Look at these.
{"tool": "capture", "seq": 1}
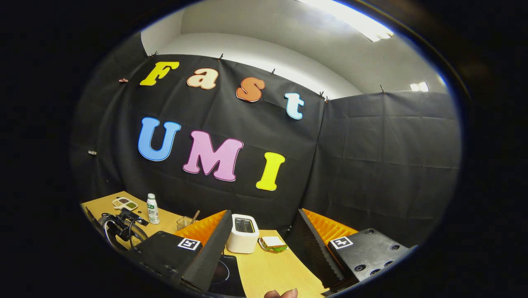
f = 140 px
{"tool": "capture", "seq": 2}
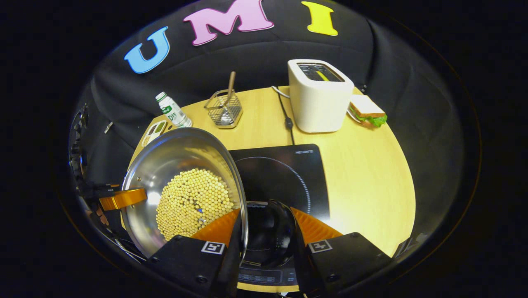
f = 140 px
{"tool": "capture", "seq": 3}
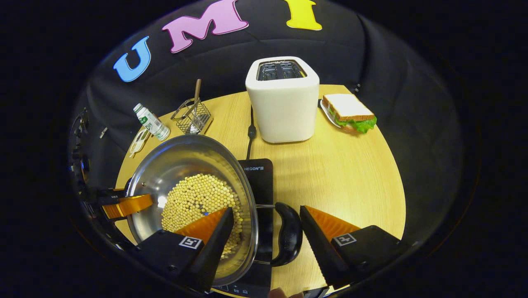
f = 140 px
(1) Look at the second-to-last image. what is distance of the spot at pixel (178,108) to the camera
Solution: 388mm
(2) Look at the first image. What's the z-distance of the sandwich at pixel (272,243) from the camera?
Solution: 508mm
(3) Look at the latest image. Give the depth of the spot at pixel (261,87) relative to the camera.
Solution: 170mm
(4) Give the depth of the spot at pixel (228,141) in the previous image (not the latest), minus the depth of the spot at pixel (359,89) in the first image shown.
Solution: -1747mm
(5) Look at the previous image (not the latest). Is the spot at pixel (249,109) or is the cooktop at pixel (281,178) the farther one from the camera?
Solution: the spot at pixel (249,109)
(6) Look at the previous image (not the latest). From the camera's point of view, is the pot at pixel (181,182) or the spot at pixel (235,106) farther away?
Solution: the spot at pixel (235,106)
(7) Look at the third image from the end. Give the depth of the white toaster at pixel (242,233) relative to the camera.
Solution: 432mm
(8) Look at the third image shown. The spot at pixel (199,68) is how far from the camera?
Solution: 460mm
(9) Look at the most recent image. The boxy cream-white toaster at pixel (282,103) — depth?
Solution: 190mm
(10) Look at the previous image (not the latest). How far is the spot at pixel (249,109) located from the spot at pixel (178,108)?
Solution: 271mm
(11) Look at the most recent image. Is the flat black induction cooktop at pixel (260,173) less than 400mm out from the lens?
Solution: yep
